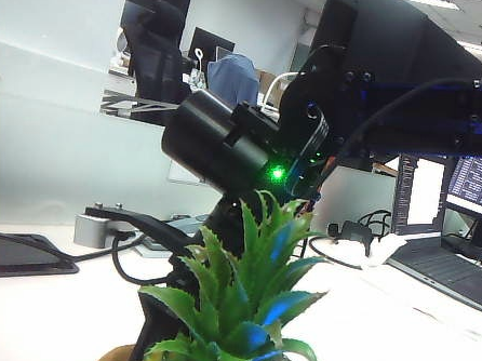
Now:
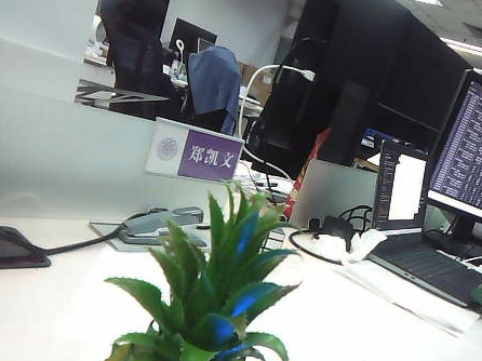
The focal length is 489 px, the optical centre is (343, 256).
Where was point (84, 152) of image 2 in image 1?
[110, 161]
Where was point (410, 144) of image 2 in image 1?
[428, 148]
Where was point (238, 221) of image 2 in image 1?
[271, 230]
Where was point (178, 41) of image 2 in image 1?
[197, 50]
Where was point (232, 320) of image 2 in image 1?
[267, 328]
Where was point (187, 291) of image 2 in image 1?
[219, 299]
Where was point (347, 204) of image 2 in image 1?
[366, 209]
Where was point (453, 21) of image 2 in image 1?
[469, 24]
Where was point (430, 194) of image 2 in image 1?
[449, 198]
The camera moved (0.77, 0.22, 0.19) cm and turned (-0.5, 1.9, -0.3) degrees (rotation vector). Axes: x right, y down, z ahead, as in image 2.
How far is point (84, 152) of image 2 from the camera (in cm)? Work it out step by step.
Same point in image 1: (110, 161)
Lens distortion: small
Corrected for the turn = (110, 161) rotated by (0.5, -1.9, 0.3) degrees = (90, 154)
Parallax in x = 90 - 84 = 6 px, too small to triangulate
Depth by eye ≈ 68.7 cm
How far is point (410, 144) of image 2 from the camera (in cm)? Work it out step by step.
Same point in image 1: (428, 148)
Lens distortion: small
Corrected for the turn = (428, 148) rotated by (0.5, -1.9, 0.3) degrees = (412, 144)
Parallax in x = 412 - 410 = 2 px, too small to triangulate
Depth by eye ≈ 157.9 cm
